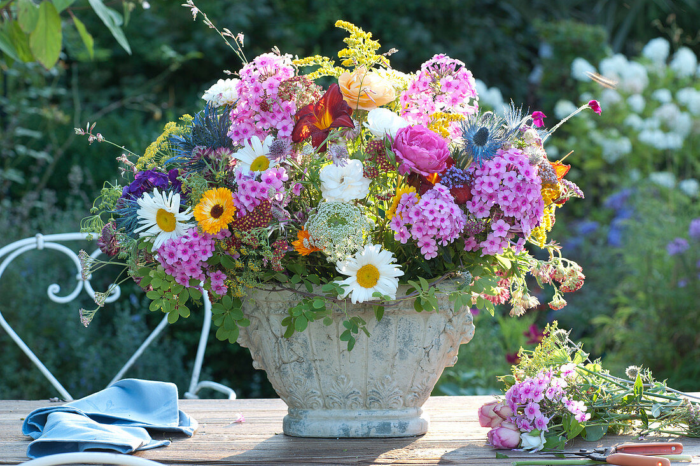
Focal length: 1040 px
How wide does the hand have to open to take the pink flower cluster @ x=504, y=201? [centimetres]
About 8.6 centimetres across.
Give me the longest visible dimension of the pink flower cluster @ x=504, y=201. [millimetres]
My estimate is 127 millimetres.
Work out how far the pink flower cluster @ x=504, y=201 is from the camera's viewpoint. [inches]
Somewhere near 48.7 inches.
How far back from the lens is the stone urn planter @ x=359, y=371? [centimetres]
It's roughly 131.3 centimetres from the lens.
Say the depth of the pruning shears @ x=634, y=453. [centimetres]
126.1 centimetres, roughly.
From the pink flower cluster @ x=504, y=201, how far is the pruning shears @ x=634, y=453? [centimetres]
About 34.5 centimetres apart.
